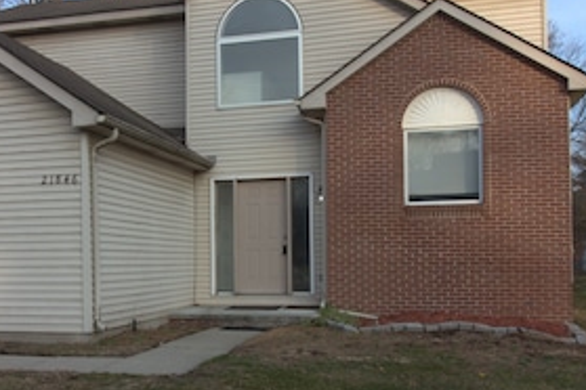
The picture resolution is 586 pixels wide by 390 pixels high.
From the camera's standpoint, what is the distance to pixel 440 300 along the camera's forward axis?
1132cm

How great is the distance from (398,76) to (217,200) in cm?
397

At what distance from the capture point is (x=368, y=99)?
11.9 meters

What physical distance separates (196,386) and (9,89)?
5.70m

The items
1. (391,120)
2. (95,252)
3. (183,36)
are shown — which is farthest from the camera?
(183,36)

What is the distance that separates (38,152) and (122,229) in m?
1.62

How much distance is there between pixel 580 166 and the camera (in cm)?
2898

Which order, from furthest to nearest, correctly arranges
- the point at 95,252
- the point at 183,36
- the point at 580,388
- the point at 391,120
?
the point at 183,36, the point at 391,120, the point at 95,252, the point at 580,388

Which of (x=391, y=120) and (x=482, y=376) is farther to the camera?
(x=391, y=120)

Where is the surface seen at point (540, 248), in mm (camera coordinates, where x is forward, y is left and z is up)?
(11211, -3630, -807)

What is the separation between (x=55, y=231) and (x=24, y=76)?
6.90 feet

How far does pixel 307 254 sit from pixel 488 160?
3.50m

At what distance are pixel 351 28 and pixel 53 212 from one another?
20.8 feet

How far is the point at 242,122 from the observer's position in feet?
44.3

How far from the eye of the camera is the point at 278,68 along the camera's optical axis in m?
13.7

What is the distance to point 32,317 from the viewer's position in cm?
989

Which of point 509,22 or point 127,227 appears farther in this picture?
point 509,22

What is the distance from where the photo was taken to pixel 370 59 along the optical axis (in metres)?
11.8

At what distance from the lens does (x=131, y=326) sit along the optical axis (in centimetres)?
1082

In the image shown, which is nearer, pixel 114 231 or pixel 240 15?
pixel 114 231

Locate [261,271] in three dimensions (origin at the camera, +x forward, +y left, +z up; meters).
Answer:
(13.25, 0.58, -1.38)

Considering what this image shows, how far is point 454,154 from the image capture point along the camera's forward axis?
1171 cm

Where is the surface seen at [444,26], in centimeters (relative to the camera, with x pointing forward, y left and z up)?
(1172, -227, 255)
